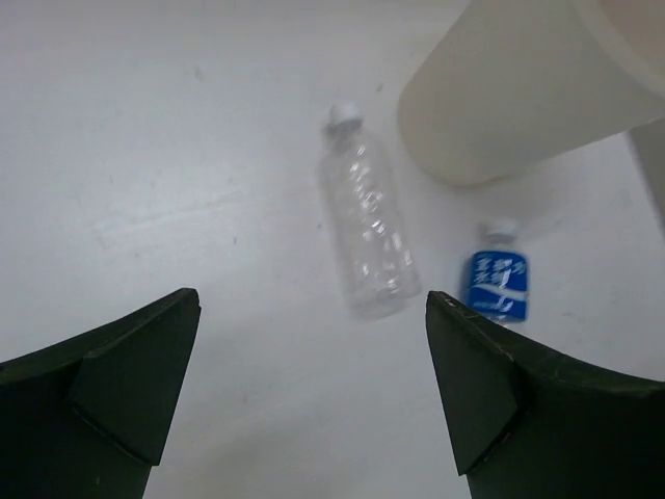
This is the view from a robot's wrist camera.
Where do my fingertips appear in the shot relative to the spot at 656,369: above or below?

above

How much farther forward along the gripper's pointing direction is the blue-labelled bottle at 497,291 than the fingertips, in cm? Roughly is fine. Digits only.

16

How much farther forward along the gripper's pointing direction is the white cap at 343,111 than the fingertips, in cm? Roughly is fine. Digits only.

29

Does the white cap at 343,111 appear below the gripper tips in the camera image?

no

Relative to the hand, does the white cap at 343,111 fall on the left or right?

right

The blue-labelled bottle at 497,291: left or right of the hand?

right

